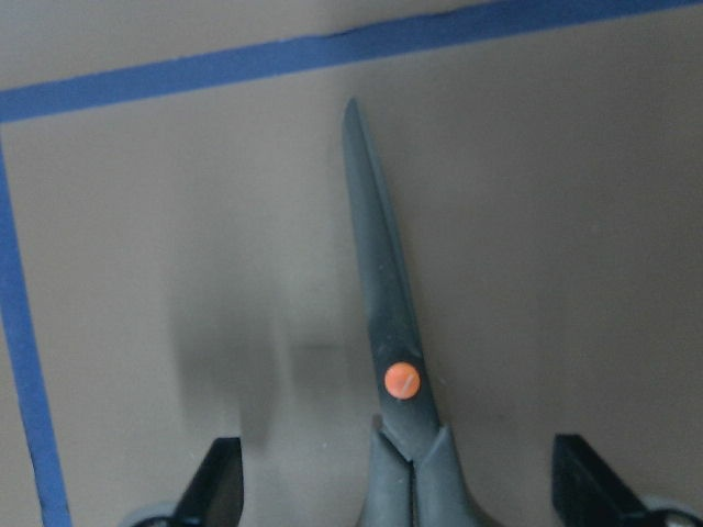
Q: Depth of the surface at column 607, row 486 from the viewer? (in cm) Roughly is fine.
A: Approximately 12 centimeters.
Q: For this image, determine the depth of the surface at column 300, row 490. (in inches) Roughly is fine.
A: That's 6 inches.
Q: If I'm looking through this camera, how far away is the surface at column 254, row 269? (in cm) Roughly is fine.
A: About 16 centimeters from the camera.
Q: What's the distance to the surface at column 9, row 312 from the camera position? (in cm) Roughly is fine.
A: It's 16 centimeters away.
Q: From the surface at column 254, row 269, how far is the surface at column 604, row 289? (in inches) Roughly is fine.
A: It's about 4 inches.
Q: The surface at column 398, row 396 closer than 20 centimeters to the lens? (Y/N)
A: Y
